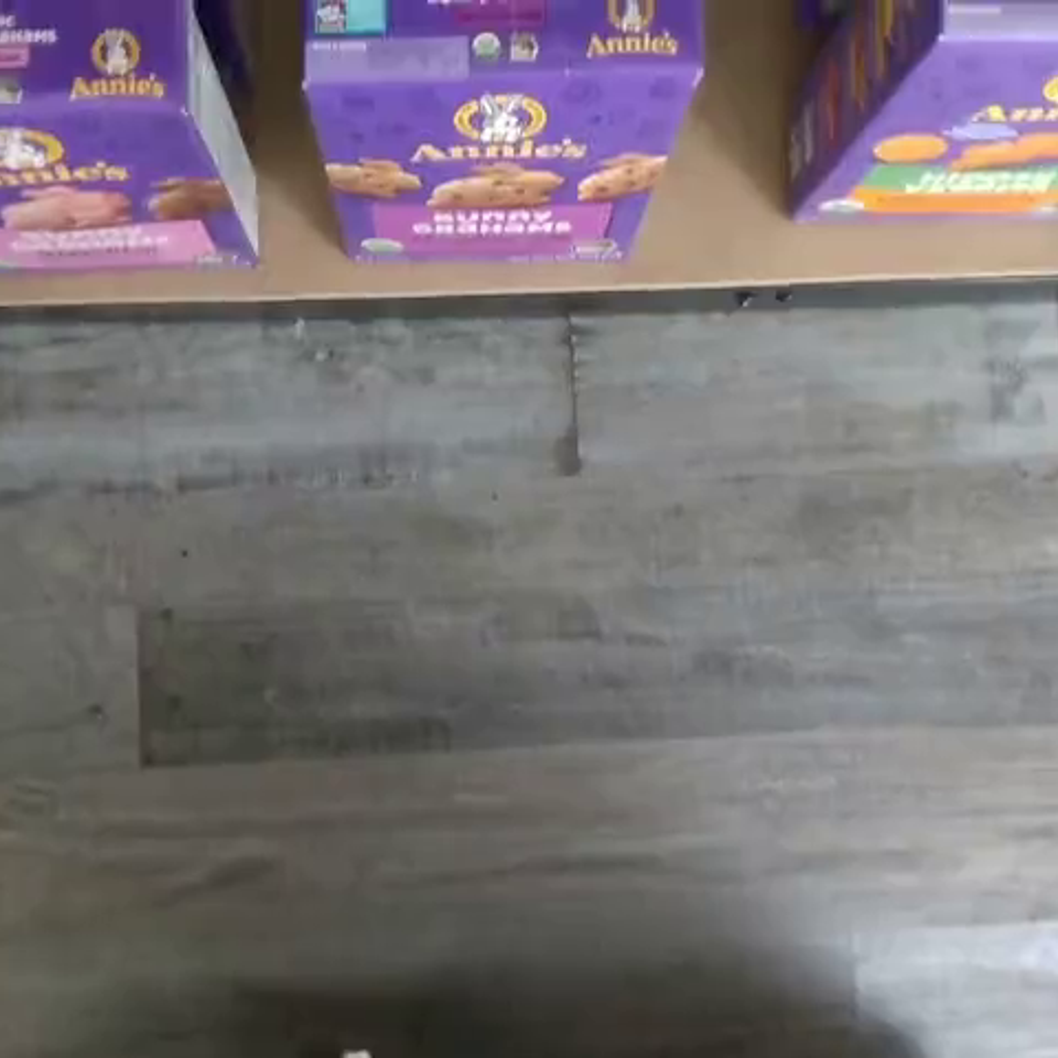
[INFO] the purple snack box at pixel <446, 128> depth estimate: 496 mm
